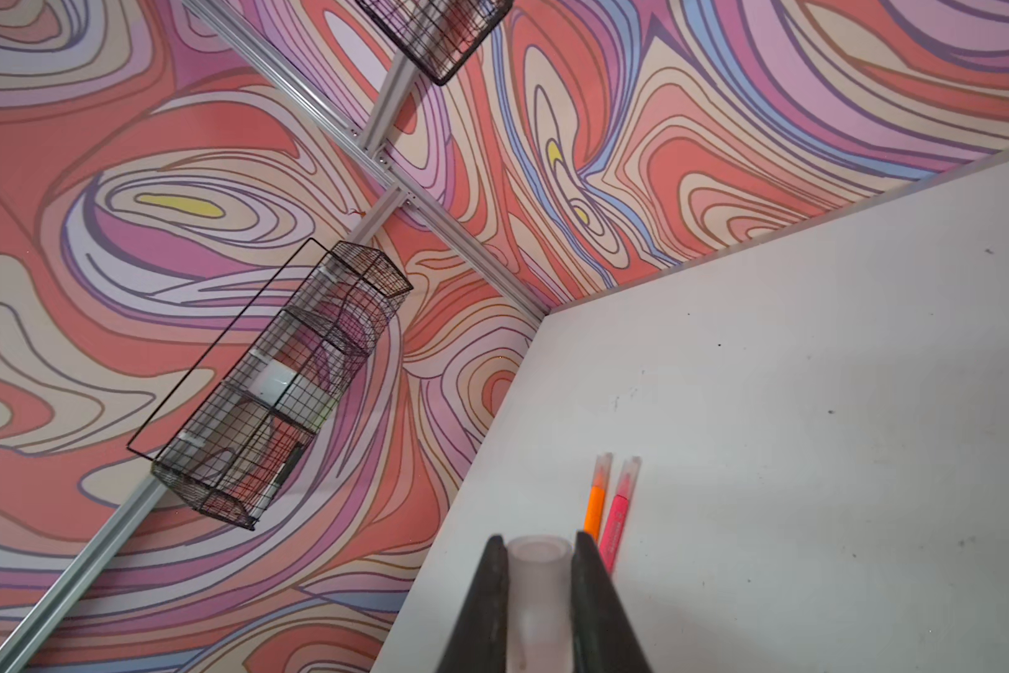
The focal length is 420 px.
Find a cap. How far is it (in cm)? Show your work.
Position in the image: (539, 598)
Opposite edges: (508, 613), (569, 613)
Size in pixels = 569 - 508 = 61 px
Physical size ≈ 1.0 cm
Distance = focal length × physical size / size in pixels = 420 × 1.0 / 61 = 6.9 cm
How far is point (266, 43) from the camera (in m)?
0.699
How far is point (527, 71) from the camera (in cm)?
54.1
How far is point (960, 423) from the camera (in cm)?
27.2
